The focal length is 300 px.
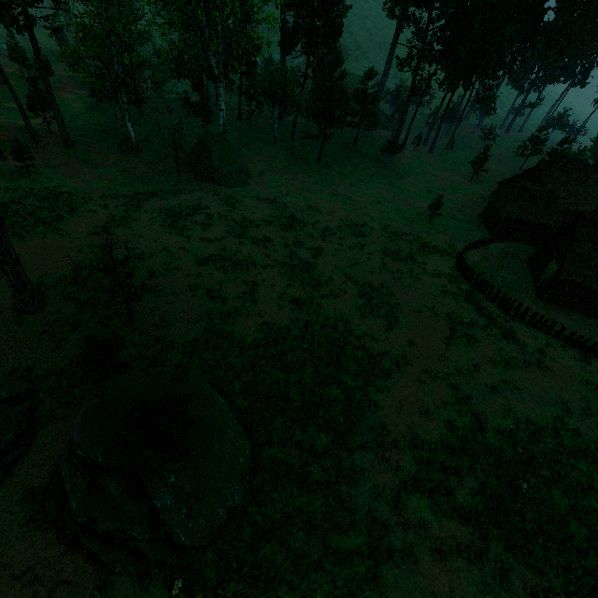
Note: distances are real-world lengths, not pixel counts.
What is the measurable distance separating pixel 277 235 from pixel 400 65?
3679 cm

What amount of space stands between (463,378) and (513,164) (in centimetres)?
6927

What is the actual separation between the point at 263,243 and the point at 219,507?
70.7 feet

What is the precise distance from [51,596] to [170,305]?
14.2 meters

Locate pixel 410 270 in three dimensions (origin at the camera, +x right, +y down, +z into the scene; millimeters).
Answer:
(10818, -2761, 28969)

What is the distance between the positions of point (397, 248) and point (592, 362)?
60.8 feet

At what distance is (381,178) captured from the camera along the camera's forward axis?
49938 mm

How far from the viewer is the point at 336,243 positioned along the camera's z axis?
31750mm

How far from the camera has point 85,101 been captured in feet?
171

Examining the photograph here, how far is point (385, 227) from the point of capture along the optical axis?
36.8m

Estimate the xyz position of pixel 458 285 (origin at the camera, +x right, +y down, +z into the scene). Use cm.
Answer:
(1429, -122, 2683)

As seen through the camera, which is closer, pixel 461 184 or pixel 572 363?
pixel 572 363

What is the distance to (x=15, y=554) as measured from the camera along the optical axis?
10.5 m

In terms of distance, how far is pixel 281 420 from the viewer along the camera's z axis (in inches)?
616

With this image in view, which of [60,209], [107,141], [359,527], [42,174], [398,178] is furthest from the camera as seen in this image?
[398,178]

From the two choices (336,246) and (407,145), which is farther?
(407,145)

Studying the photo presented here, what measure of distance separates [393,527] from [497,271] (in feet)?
104

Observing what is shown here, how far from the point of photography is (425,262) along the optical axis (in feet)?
99.9

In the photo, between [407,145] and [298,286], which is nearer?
[298,286]

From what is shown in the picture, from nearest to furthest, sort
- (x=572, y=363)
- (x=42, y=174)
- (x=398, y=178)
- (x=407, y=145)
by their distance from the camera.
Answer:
(x=572, y=363) → (x=42, y=174) → (x=398, y=178) → (x=407, y=145)

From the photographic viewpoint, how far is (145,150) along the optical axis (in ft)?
132

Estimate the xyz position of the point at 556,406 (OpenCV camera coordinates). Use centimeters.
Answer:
(1543, 647, 1792)

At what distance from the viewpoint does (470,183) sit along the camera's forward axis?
5366cm
